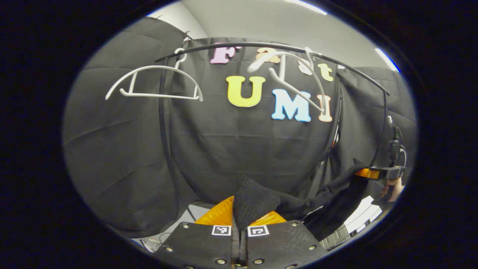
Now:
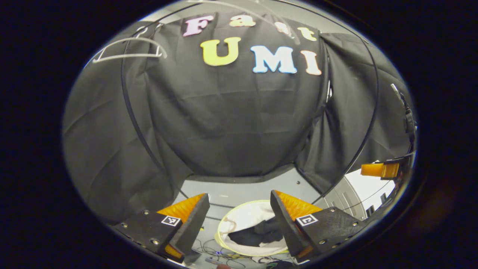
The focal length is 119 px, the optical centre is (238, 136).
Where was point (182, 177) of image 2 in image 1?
[188, 201]
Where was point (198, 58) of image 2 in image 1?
[222, 93]
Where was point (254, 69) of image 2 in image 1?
[273, 115]
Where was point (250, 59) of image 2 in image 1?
[271, 104]
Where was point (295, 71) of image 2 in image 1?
[309, 119]
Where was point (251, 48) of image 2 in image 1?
[273, 90]
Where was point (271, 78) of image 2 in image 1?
[287, 125]
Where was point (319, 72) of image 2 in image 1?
[330, 119]
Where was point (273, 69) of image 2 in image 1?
[290, 117]
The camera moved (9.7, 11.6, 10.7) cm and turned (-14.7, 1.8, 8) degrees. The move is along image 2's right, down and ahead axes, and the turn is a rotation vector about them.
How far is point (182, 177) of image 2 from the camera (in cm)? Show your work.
Match in image 1: (188, 201)
Lens distortion: too large to triangulate
Depth by eye ≈ 105.2 cm
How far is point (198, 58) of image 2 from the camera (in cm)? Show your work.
Match in image 1: (222, 93)
Lens distortion: too large to triangulate
Depth by eye ≈ 70.2 cm
